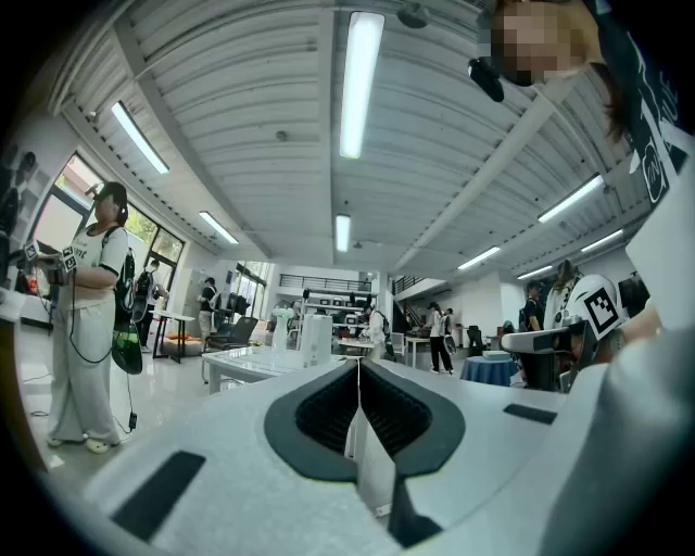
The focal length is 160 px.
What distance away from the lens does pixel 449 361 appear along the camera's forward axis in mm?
3101

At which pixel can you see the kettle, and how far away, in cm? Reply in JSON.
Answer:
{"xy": [317, 339], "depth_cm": 61.6}

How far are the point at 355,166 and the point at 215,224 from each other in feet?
8.825

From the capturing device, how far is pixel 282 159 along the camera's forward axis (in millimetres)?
1733

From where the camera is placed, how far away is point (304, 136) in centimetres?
145.7

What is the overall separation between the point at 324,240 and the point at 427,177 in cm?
252.7

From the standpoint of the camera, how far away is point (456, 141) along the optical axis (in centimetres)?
131.1

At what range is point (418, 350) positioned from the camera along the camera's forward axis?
4.016 meters

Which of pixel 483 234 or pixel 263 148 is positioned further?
pixel 483 234

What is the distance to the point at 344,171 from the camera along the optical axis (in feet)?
6.355

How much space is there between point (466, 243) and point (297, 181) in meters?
3.614

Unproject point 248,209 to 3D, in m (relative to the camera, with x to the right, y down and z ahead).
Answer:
(-1.968, -1.310, 2.676)

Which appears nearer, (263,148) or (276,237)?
(263,148)

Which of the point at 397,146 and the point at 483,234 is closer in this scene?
the point at 397,146

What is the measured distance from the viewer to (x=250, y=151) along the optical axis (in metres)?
1.569

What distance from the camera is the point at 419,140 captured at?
1409 millimetres

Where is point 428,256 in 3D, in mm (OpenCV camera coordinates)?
(1993, -552, 4034)

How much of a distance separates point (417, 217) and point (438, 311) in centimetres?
213.4
